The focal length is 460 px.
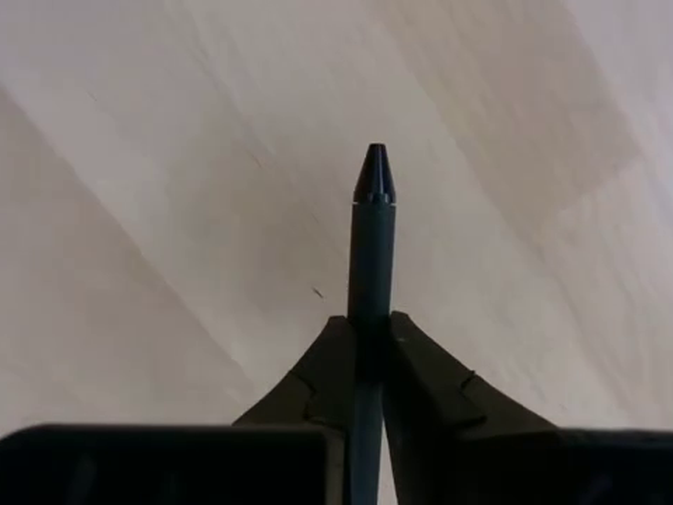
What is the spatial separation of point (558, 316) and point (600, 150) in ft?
0.18

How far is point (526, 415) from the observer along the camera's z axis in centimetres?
6.1

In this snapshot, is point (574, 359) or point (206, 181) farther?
point (574, 359)

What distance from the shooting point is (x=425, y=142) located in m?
0.14

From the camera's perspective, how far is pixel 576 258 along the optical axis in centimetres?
14.7

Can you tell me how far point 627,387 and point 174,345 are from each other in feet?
0.50

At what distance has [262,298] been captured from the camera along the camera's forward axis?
13.9cm

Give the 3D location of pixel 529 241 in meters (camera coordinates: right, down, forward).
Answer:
(0.061, -0.003, 0.144)

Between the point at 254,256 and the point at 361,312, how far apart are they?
49 mm

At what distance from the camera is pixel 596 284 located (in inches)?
5.88

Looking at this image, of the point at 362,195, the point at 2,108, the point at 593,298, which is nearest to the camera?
the point at 362,195

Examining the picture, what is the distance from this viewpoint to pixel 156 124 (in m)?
0.13

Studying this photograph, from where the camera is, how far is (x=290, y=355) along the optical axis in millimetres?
143

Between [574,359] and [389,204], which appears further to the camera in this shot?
[574,359]

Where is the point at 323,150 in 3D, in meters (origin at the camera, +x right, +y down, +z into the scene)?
(-0.004, -0.030, 0.133)

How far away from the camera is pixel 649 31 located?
0.448 ft

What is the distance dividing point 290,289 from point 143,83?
72 millimetres

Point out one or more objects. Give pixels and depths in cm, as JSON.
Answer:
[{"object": "black pen", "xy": [372, 239], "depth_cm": 9.9}]
